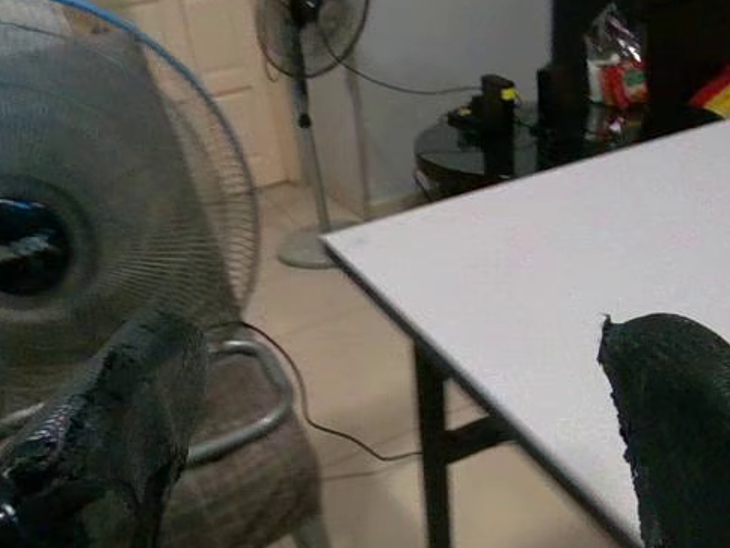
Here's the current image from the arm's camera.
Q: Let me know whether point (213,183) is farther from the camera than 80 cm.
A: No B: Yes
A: A: No
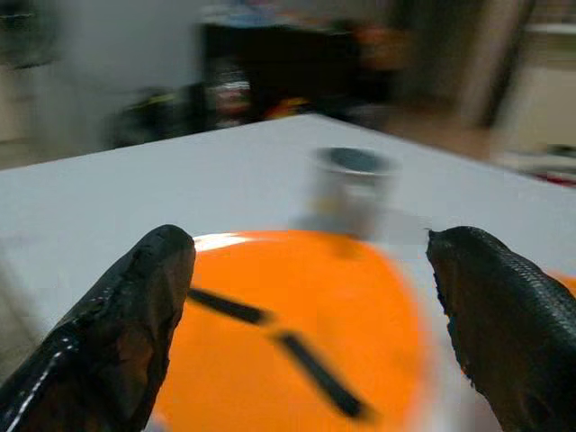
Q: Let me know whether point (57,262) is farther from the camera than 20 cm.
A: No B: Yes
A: B: Yes
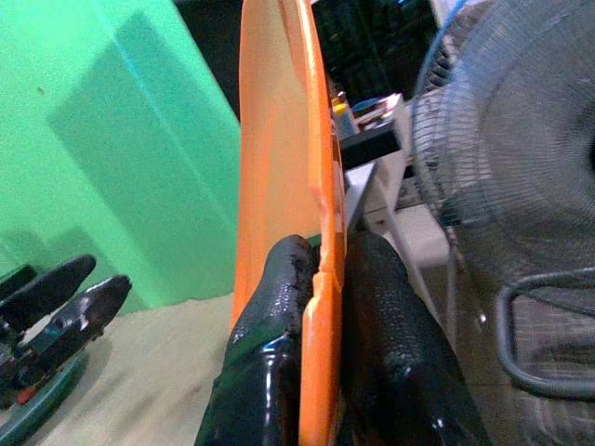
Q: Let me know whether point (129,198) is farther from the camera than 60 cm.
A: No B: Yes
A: A: No
